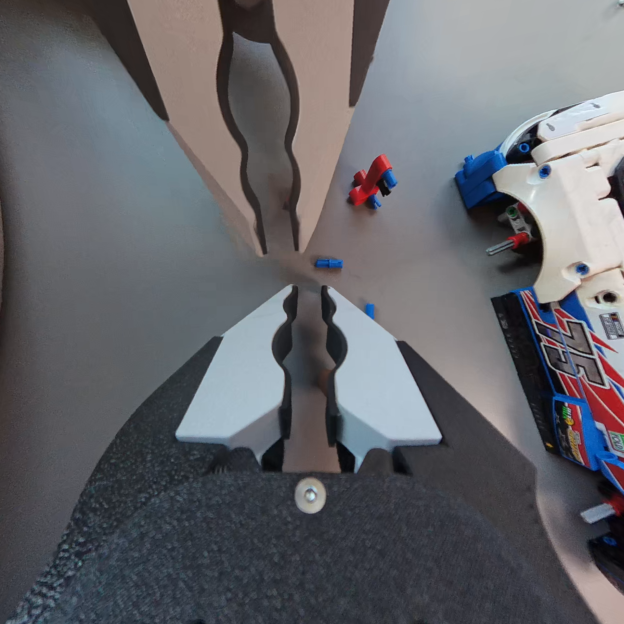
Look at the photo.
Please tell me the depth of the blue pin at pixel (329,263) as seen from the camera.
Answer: 15.2 centimetres
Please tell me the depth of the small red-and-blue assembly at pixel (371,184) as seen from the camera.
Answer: 14.5 centimetres
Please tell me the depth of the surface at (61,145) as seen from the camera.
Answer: 15.3 centimetres
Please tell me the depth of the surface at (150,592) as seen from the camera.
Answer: 3.9 centimetres
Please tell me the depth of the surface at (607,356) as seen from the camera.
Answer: 12.2 centimetres
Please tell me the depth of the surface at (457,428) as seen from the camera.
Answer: 6.5 centimetres
